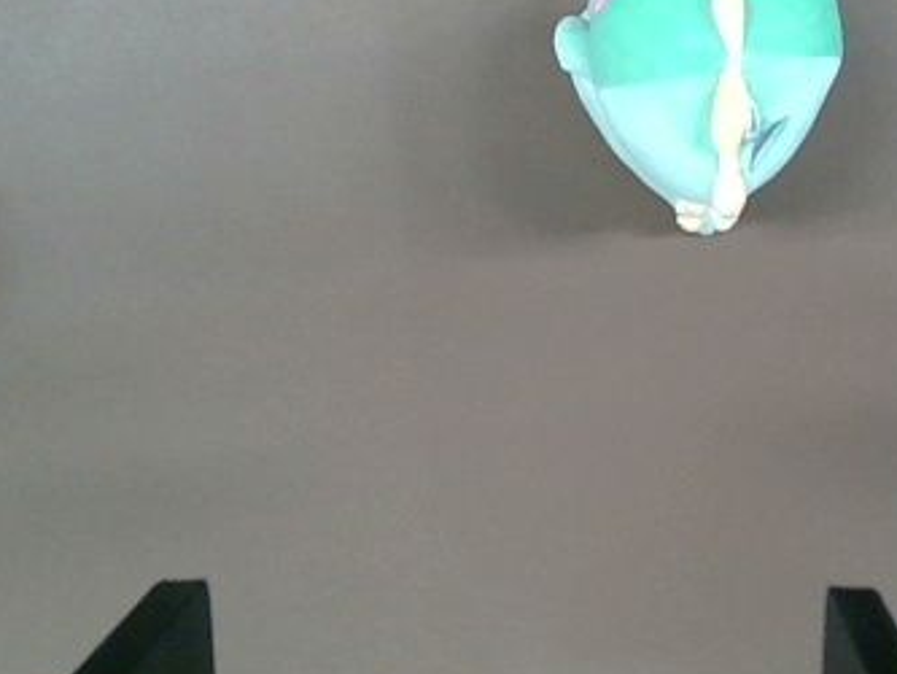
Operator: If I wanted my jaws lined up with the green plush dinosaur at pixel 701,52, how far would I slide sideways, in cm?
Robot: 5.3cm to the right
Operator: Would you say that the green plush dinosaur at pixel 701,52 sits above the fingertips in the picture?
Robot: yes
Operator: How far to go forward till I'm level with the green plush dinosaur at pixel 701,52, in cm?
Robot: about 24.1cm
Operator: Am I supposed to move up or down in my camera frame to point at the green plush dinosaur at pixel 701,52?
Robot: up
